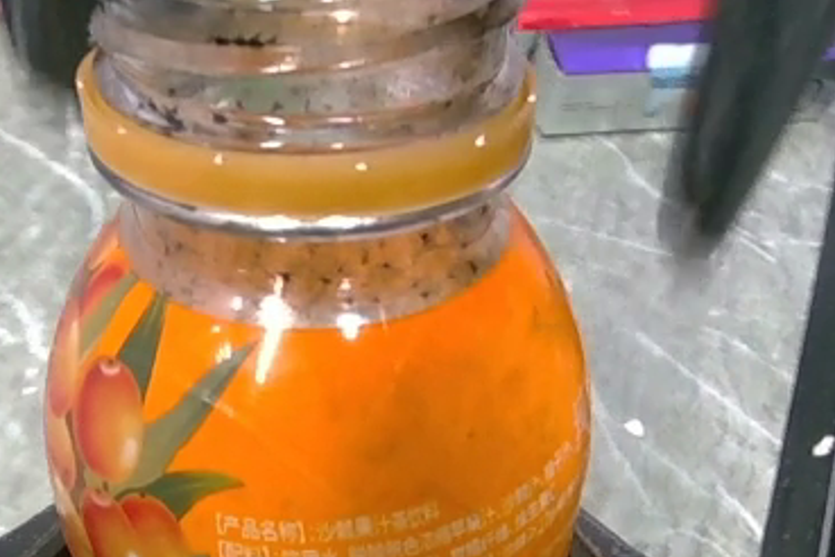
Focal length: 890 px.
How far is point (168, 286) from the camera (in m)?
0.083
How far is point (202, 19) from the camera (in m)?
0.070
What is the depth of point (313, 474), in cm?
8.1
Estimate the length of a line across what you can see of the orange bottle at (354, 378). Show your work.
True size: about 5.8 cm
Opposite edges: (48, 378), (584, 378)
Size in pixels = 584 - 48 = 536 px
